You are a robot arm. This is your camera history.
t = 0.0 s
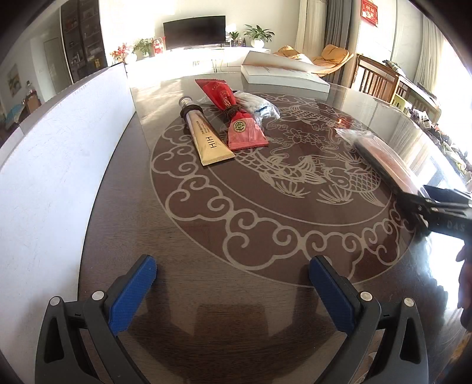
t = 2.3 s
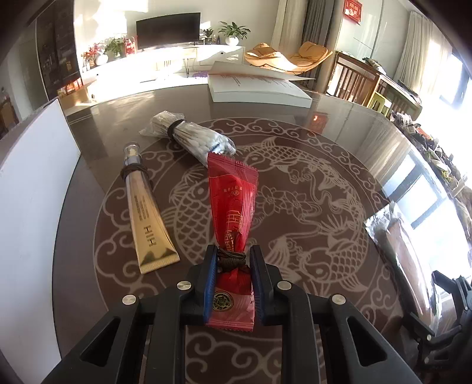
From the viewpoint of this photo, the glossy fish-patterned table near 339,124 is 0.320 m away.
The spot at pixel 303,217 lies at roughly 0.174 m from the camera.
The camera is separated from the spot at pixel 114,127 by 0.253 m.
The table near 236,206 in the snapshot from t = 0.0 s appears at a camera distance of 0.153 m.
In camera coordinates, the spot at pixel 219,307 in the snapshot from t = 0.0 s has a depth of 0.105 m.
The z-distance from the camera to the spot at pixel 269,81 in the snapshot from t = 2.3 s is 0.353 m.
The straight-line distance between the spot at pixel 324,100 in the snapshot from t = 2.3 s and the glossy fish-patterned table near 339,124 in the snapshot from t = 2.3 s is 0.143 m.
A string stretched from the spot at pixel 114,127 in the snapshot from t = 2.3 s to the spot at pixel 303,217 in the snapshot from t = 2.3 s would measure 0.325 m.
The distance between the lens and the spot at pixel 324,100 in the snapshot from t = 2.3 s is 0.401 m.
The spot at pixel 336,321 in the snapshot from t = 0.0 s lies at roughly 0.065 m from the camera.
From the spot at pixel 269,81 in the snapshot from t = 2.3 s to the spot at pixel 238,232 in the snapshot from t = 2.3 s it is 0.401 m.
